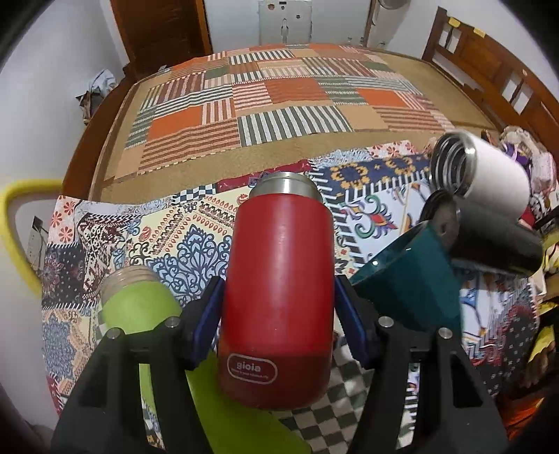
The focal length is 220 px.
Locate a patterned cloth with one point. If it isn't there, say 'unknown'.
(189, 241)
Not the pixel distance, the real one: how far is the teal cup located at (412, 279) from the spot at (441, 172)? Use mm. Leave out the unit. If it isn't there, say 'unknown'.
171
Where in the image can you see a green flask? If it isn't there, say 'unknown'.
(140, 314)
